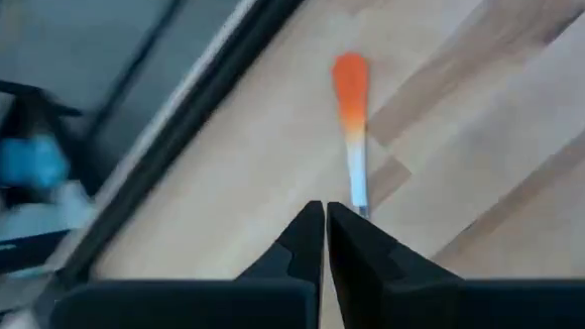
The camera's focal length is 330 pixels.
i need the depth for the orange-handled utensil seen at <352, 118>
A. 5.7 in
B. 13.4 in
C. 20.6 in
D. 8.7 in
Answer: D
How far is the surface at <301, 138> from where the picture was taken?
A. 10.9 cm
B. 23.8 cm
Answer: B
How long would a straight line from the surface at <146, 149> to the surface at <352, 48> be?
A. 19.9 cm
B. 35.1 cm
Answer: A
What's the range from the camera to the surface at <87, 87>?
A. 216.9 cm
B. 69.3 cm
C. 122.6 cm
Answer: C
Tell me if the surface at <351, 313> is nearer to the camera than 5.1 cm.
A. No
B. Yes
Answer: A
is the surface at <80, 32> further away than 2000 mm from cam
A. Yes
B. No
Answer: B
